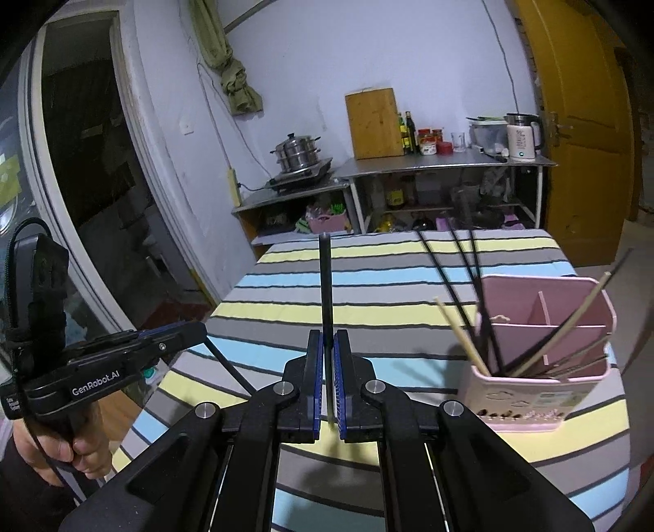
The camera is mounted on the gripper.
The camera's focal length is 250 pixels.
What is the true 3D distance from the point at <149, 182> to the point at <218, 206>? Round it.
approximately 47 cm

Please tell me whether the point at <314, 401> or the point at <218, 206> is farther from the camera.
the point at <218, 206>

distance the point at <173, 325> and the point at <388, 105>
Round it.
approximately 156 cm

